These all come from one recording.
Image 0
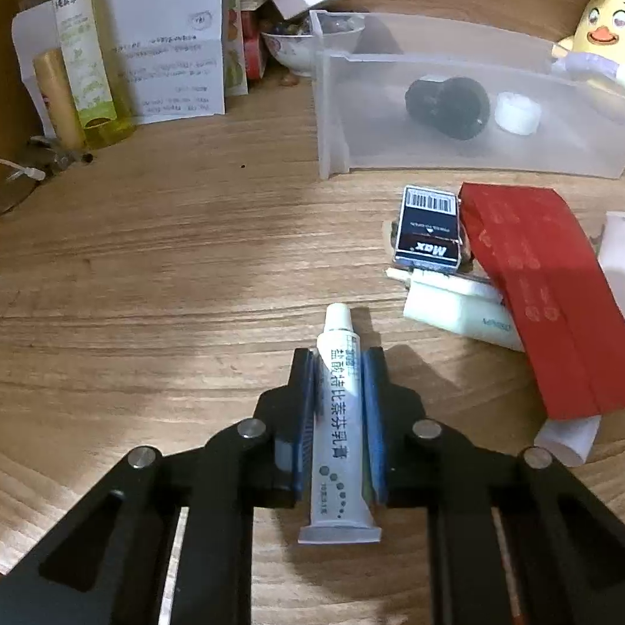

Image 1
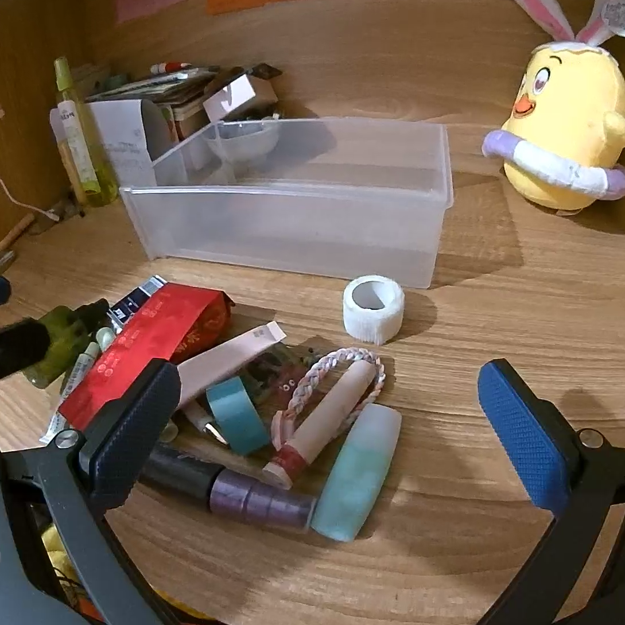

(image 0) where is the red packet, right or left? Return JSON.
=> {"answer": "right"}
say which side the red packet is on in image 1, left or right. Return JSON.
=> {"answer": "left"}
